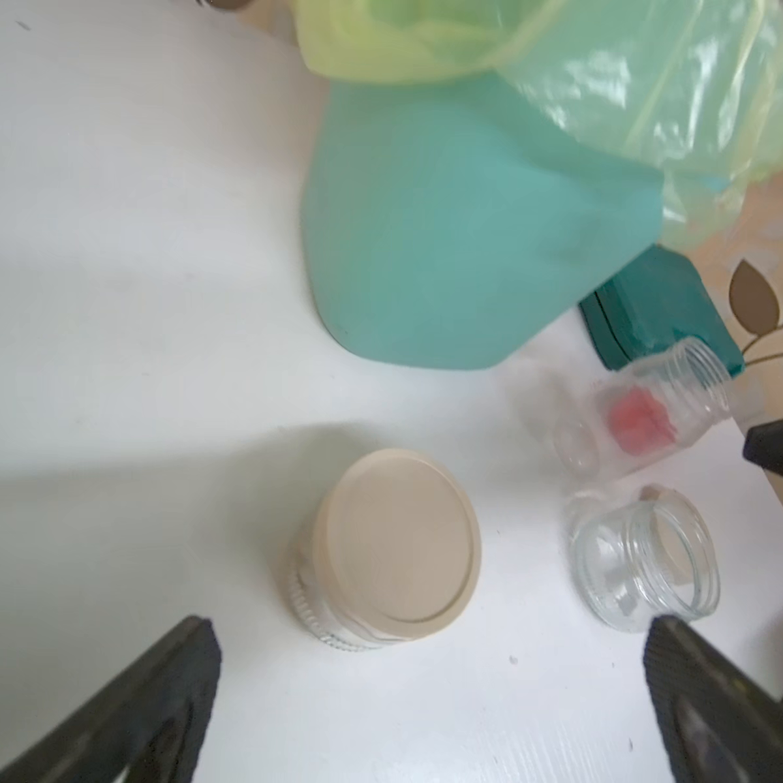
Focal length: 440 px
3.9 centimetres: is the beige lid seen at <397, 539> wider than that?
yes
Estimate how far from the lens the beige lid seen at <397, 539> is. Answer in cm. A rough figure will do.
20
